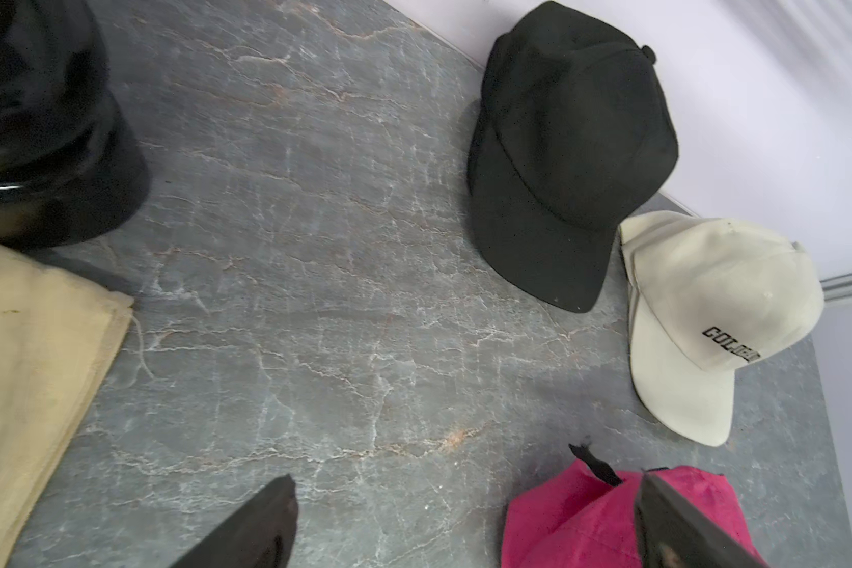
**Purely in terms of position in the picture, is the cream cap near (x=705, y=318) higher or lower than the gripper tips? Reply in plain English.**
In the picture, the cream cap near (x=705, y=318) appears higher than the gripper tips.

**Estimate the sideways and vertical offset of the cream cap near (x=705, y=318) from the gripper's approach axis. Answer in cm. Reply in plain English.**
In the tool frame, pointing the fingers straight at the cream cap near (x=705, y=318) calls for a shift of 26 cm to the right and 9 cm down.

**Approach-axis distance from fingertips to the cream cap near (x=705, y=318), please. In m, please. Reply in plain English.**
The forward offset of the cream cap near (x=705, y=318) from the gripper's fingertips along the approach axis is 0.25 m.

